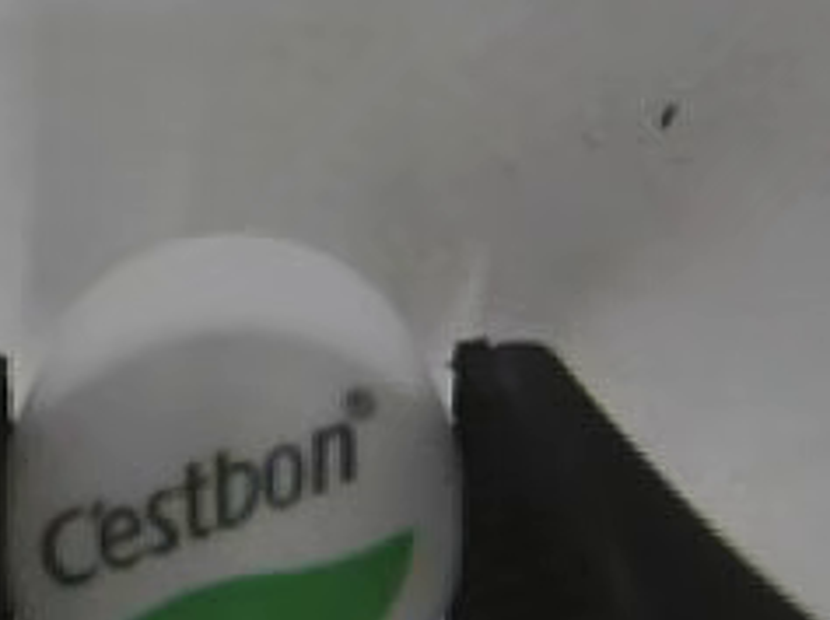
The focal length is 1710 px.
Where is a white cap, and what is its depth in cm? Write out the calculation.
Pixel: (232, 516)
Endpoints: (8, 490), (457, 490)
Size in pixels = 457 - 8 = 449 px
Real size ≈ 2.8 cm
Depth = focal length * real size / size in pixels = 1710 * 2.8 / 449 = 10.7 cm
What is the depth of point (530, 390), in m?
0.108
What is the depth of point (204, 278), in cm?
10.9
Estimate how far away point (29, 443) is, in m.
0.106
